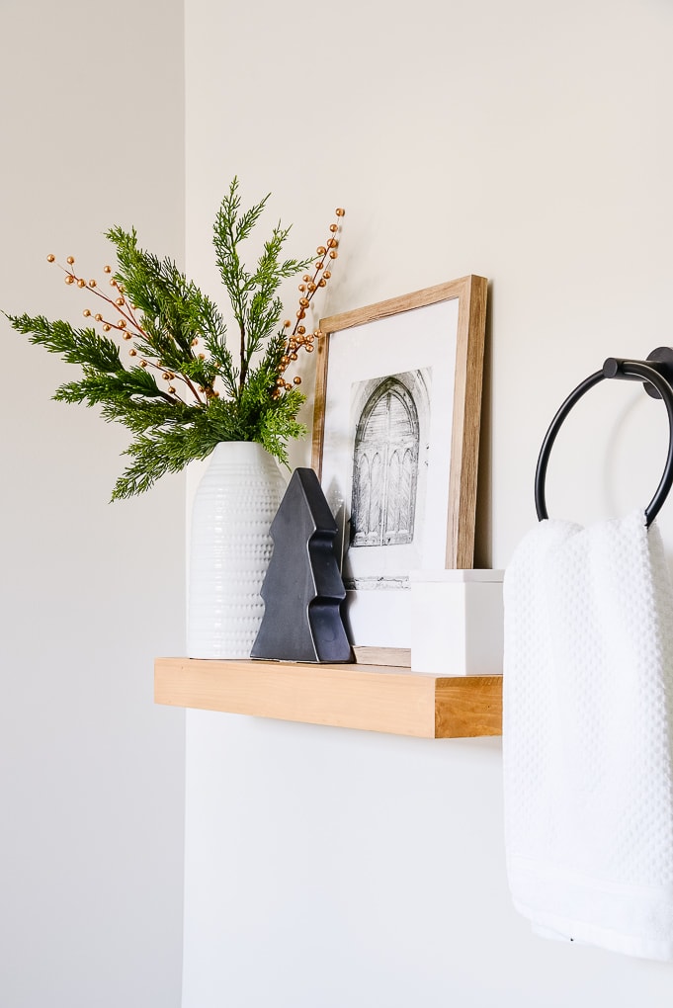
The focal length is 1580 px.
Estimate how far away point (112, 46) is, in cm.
232.0
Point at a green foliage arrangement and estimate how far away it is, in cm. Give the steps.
Position in the image: (191, 348)
Opposite edges: (57, 399), (335, 257)
Apparent size = √((335 − 57)² + (399 − 257)²) = 312 px
Actual size ≈ 37.8 cm
Depth = focal length × actual size / apparent size = 1580 × 37.8 / 312 = 191.4 cm
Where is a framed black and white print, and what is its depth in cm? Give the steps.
Position in the image: (399, 446)
Opposite edges: (380, 645), (417, 292)
Apparent size = √((417 − 380)² + (645 − 292)²) = 355 px
Actual size ≈ 40.6 cm
Depth = focal length × actual size / apparent size = 1580 × 40.6 / 355 = 180.7 cm
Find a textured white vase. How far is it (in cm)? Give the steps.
Position in the image: (231, 548)
Opposite edges: (215, 657), (246, 442)
Apparent size = √((246 − 215)² + (657 − 442)²) = 217 px
Actual size ≈ 26.1 cm
Depth = focal length × actual size / apparent size = 1580 × 26.1 / 217 = 190.0 cm
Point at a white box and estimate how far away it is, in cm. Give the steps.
Position in the image: (457, 622)
Opposite edges: (454, 570), (461, 674)
Apparent size = √((461 − 454)² + (674 − 570)²) = 104 px
Actual size ≈ 10.4 cm
Depth = focal length × actual size / apparent size = 1580 × 10.4 / 104 = 158.0 cm
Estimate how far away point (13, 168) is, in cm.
220.0
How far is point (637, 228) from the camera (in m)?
1.589
